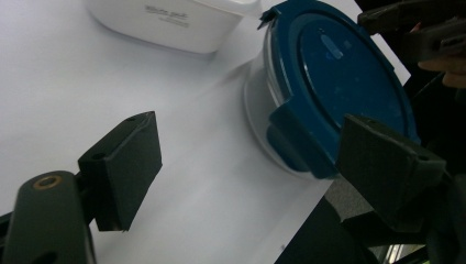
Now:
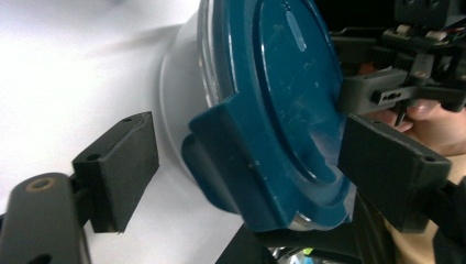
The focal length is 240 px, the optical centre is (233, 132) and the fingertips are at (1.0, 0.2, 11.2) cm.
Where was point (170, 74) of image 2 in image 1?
[250, 94]
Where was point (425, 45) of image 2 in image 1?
out of view
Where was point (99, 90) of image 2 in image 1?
[211, 112]
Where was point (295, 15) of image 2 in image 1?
[329, 35]
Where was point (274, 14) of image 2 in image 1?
[311, 41]
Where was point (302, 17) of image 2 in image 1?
[336, 33]
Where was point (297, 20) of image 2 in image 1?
[331, 38]
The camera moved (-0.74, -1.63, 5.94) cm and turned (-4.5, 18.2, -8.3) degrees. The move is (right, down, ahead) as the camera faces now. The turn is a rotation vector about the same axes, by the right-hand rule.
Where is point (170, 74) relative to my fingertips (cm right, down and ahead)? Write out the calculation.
Match in image 1: (250, 94)
Lens distortion: small
Without the rotation = (250, 94) rotated by (4.5, -18.2, 8.3) degrees = (179, 70)
Disparity in x = 179 − 170 = 9 px, too small to triangulate
Estimated depth ≈ 14.3 cm
Right of the camera = (x − centre x) × depth / focal length = (170 − 233) × 14.3 / 240 = -3.8 cm
Down from the camera = (y − centre y) × depth / focal length = (74 − 132) × 14.3 / 240 = -3.5 cm
From the fingertips = (right, down, depth) − fingertips = (-3.8, -3.5, 14.3) − (1.0, 0.2, 11.2) = (-4.8, -3.7, 3.1) cm
Between the fingers? no
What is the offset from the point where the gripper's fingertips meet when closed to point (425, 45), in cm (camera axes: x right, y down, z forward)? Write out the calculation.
Match in image 1: out of view, so can't triangulate
Estimated depth ≈ 17.1 cm
Right of the camera ≈ 13.9 cm
Down from the camera ≈ -6.3 cm
From the fingertips = (right, down, depth) − fingertips = (13.9, -6.3, 17.1) − (1.0, 0.2, 11.2) = (12.9, -6.5, 5.9) cm
Between the fingers? no
